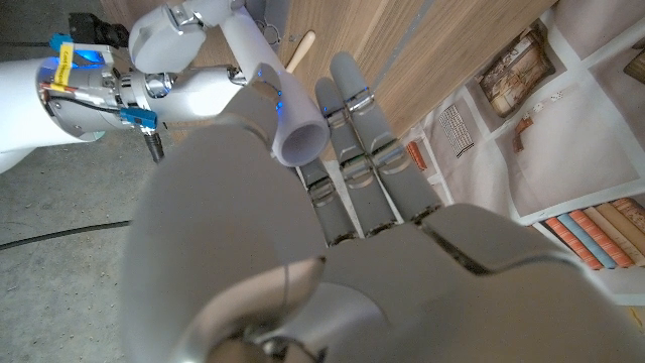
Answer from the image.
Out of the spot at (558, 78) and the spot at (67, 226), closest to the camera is the spot at (558, 78).
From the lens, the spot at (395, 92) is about 578 mm away.
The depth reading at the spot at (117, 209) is 661 mm.
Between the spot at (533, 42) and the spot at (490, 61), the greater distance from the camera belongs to the spot at (490, 61).
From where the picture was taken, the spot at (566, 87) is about 414 mm away.
